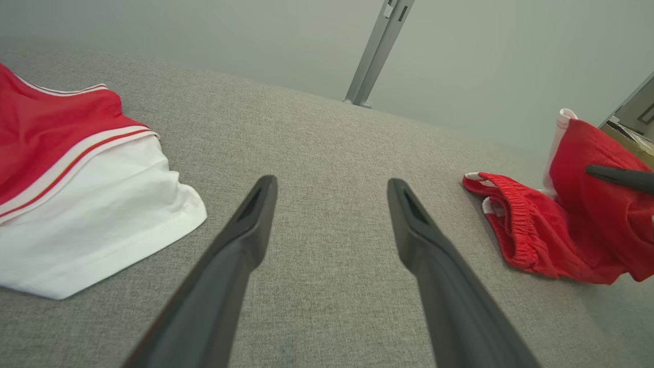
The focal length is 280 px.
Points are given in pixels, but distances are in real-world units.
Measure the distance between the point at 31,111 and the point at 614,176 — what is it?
0.475 metres

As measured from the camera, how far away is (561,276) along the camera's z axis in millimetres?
276

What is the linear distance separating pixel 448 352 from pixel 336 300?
128 mm

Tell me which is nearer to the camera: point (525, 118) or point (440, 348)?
point (440, 348)

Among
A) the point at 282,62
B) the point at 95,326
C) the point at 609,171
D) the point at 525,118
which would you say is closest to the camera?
the point at 95,326

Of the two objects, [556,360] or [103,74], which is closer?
[556,360]

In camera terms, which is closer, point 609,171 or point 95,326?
point 95,326

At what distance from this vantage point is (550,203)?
0.279 metres

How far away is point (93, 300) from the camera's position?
13.8cm

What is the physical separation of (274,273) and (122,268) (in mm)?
86

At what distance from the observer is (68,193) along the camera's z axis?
6.25 inches

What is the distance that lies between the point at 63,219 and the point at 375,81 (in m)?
0.705

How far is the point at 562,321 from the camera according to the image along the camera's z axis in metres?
0.238

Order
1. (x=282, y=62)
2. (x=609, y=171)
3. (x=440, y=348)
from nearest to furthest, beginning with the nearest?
(x=440, y=348) → (x=609, y=171) → (x=282, y=62)

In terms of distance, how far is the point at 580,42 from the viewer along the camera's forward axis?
0.737m

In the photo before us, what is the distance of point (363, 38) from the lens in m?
0.633

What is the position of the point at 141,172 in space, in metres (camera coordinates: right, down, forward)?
(-0.119, -0.008, 0.174)

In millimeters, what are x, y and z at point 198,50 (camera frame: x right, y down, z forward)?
(-261, -271, 541)

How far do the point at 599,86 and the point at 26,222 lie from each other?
1305mm

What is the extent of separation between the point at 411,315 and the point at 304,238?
0.093 metres

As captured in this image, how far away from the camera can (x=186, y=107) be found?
0.266 m

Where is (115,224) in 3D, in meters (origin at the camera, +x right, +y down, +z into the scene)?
(-0.122, 0.024, 0.156)

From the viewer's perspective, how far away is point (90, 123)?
0.194 m
